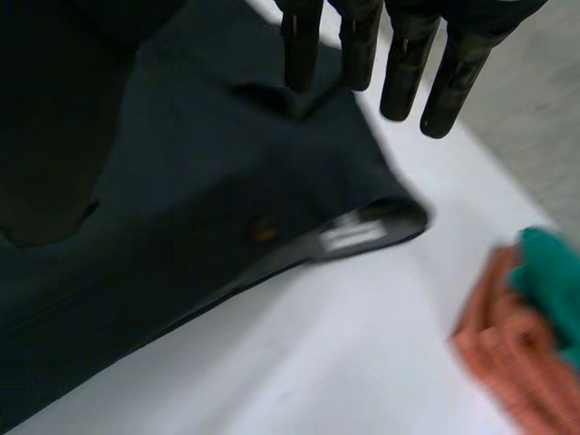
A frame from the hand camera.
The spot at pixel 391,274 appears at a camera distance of 334 mm.
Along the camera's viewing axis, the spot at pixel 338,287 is 293 mm out.
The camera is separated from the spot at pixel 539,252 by 334 mm.
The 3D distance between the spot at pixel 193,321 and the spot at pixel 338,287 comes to 124 mm.
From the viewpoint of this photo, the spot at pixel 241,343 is 228 mm away.
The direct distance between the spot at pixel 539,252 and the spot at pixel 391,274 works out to 143 mm.
